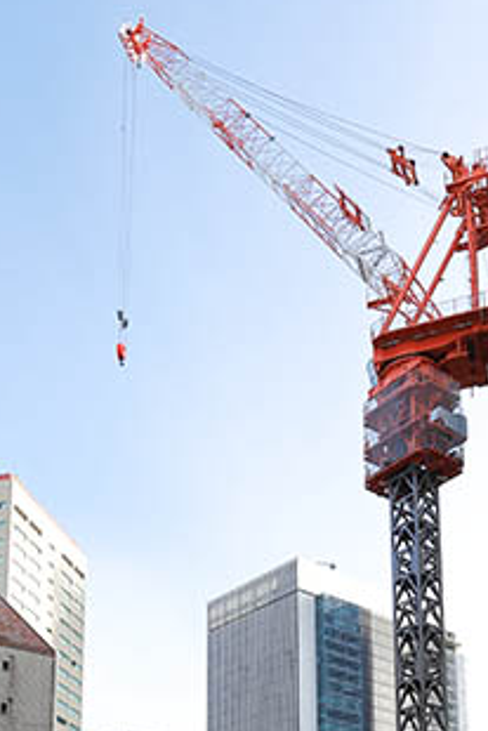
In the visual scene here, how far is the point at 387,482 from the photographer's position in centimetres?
7440

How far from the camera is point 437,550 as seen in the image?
232 ft

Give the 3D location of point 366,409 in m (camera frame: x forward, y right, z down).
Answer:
(76.36, 7.90, 2.86)

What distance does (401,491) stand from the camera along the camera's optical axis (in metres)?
73.1

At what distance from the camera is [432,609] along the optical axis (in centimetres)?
6969

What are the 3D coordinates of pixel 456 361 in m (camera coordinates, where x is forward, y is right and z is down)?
(74.63, 13.30, -0.17)

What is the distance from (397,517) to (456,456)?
5.20 metres

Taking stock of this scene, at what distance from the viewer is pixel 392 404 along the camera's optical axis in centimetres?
7380

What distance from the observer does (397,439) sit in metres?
72.6

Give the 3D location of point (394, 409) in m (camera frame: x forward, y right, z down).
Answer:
(73.54, 9.36, 2.75)

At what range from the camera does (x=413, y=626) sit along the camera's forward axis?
2738 inches

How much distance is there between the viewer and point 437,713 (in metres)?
68.2

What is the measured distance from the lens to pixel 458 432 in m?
72.0
